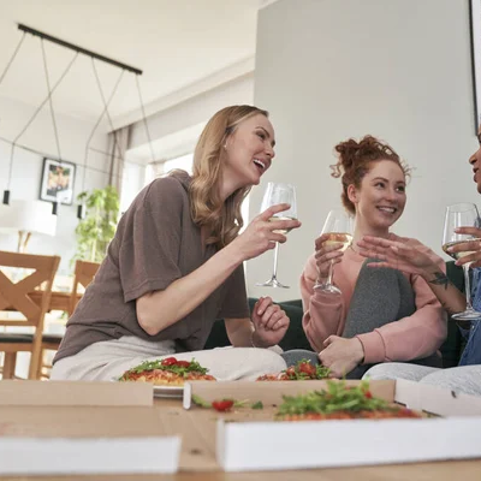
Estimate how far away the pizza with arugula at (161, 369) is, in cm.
98.3
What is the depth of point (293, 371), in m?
1.005
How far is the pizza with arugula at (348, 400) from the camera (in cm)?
53.7
